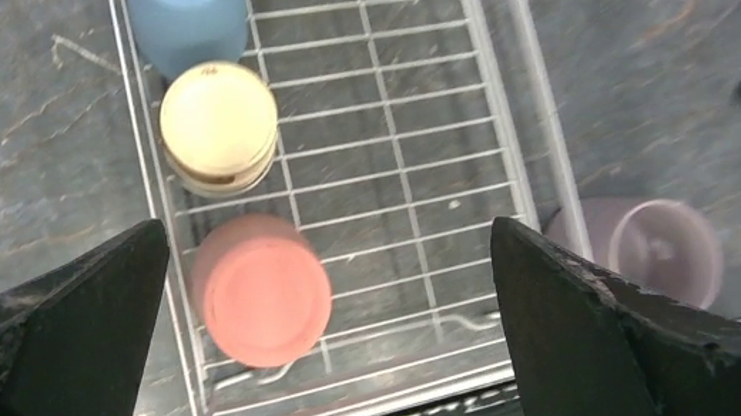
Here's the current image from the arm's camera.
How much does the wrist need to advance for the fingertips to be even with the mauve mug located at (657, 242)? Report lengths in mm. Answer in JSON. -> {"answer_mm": 150}
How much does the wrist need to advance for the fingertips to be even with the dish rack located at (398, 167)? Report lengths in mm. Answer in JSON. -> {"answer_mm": 207}
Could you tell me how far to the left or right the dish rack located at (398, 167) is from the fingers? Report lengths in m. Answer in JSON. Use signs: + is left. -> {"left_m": -0.056}
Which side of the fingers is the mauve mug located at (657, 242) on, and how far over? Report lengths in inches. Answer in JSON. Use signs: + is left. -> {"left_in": -10.4}
